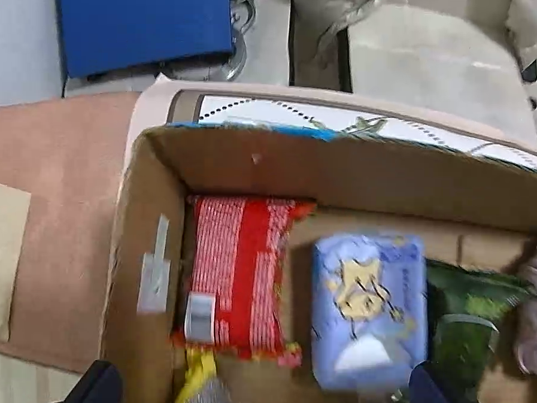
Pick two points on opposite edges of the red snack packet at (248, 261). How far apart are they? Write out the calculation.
Actual size ≈ 9.8 cm
Opposite edges: (240, 356), (254, 198)
Apparent size = √((254 − 240)² + (356 − 198)²) = 159 px
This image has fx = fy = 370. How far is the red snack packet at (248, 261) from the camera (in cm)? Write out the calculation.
Depth = focal length × actual size ÷ apparent size = 370 × 9.8 ÷ 159 = 22.8 cm
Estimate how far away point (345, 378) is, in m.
0.215
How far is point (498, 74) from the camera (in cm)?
58.5
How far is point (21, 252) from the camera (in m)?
0.254
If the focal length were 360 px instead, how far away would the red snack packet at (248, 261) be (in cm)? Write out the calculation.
Depth = focal length × actual size ÷ apparent size = 360 × 9.8 ÷ 159 = 22.2 cm
